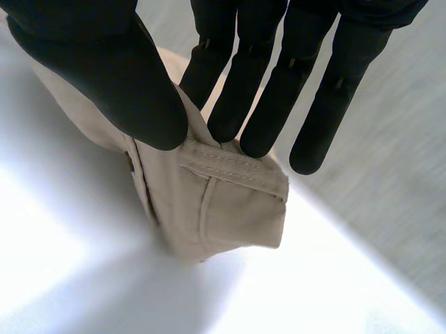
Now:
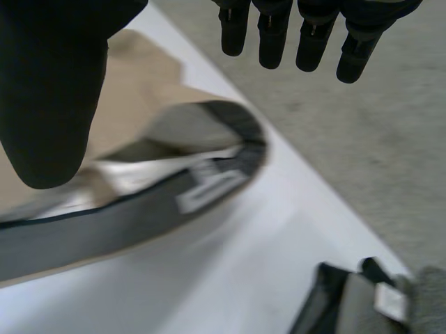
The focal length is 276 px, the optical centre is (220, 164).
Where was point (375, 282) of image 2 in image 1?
out of view
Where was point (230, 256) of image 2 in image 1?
out of view
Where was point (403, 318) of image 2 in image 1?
out of view
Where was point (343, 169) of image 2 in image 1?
[396, 244]
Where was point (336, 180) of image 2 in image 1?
[388, 257]
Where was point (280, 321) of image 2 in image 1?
out of view
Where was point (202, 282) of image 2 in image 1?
out of view
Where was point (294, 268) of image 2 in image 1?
out of view
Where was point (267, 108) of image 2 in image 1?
[301, 177]
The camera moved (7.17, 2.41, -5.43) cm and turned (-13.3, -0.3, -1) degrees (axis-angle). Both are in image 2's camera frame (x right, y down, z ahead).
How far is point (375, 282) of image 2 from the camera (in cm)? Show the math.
Same point in image 1: out of view, so can't triangulate
Depth by eye ≈ 31.4 cm
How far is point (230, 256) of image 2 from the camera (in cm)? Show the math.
Same point in image 1: out of view, so can't triangulate
Depth by eye ≈ 31.7 cm
